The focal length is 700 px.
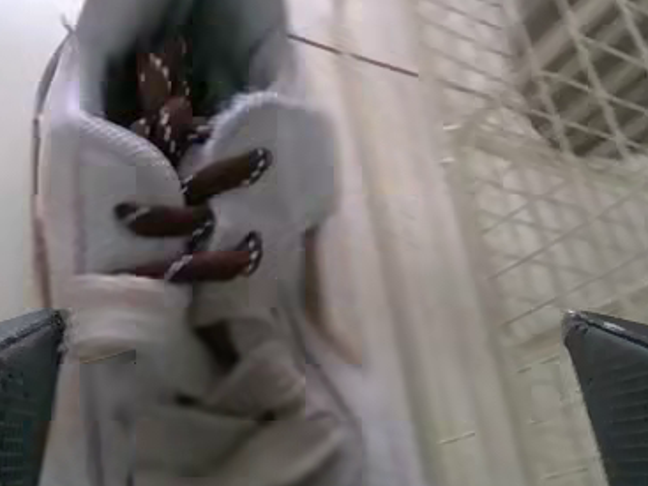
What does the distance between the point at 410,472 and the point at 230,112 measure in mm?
114

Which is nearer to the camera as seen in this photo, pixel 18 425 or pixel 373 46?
pixel 18 425

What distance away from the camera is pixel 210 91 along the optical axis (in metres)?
0.15

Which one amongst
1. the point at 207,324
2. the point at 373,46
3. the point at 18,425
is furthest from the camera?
the point at 373,46

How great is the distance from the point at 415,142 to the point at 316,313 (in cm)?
10.0

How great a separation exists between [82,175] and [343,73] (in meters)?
0.17

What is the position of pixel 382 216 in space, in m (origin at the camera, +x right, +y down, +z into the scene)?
(0.020, -0.009, 0.244)

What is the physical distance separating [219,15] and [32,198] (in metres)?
0.07

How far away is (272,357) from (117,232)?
0.04m

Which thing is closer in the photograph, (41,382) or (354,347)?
(41,382)

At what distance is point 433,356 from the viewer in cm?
22.4

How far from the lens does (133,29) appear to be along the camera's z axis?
0.14 meters

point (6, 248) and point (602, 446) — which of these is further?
point (6, 248)

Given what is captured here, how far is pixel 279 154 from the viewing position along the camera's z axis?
137 mm

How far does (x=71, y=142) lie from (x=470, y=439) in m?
0.15

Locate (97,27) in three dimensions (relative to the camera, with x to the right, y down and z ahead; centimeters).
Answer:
(-4.4, -4.2, 13.5)

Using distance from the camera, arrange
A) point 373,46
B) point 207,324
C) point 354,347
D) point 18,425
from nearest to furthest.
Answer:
point 18,425 → point 207,324 → point 354,347 → point 373,46

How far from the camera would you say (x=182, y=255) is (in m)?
0.12

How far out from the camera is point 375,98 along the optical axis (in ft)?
0.89

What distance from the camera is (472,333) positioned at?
0.24 meters

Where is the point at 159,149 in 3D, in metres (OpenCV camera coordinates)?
(-0.031, -0.018, 0.130)

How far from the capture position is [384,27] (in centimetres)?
29.7

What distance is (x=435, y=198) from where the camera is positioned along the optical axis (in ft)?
0.86
